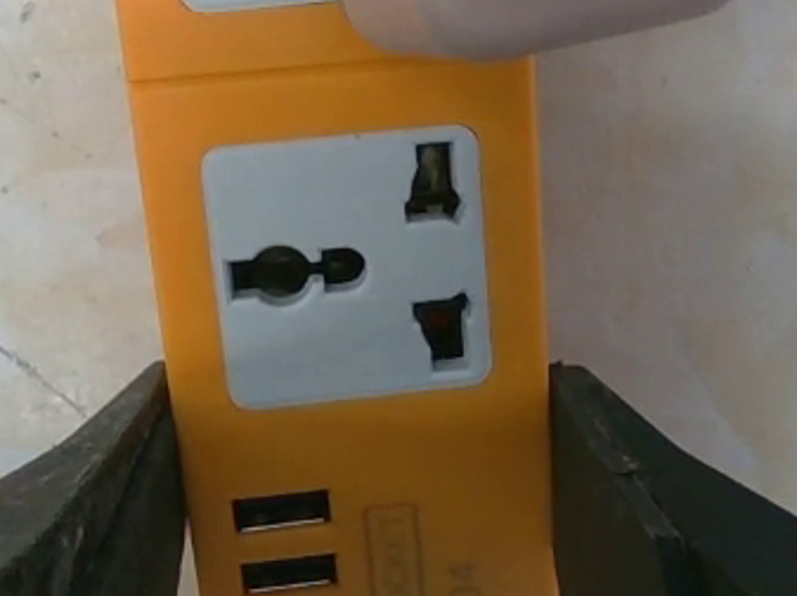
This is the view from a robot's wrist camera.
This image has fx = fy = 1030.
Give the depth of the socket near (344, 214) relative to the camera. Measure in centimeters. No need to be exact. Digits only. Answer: 12
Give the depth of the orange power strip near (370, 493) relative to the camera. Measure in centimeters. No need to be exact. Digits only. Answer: 13
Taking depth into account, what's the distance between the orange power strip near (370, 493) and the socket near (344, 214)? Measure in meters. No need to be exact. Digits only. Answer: 0.04
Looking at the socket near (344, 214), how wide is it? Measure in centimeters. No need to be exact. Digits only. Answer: 3
